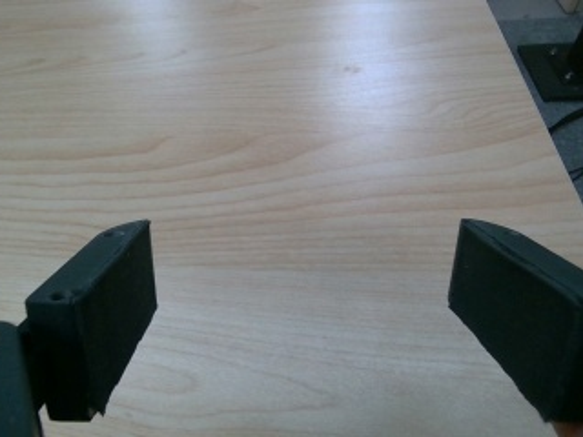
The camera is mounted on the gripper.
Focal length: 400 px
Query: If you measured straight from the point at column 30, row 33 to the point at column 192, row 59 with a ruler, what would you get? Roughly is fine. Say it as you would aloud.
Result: seventeen centimetres
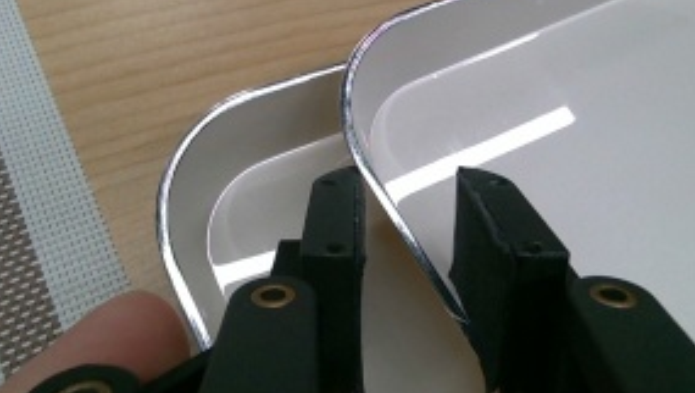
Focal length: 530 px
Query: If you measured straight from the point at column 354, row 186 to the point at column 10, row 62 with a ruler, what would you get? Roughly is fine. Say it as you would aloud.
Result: ten centimetres
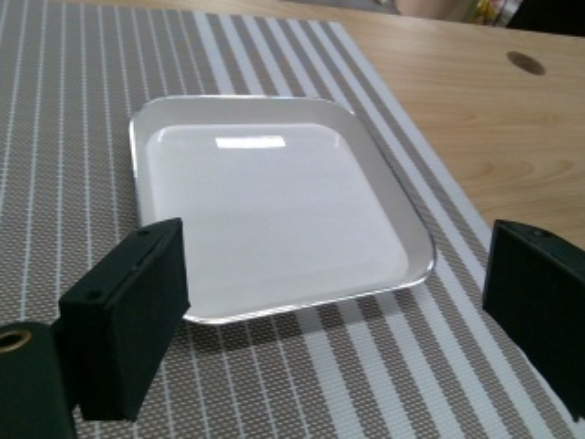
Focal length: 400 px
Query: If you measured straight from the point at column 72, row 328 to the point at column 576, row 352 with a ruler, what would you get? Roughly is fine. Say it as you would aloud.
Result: nine centimetres
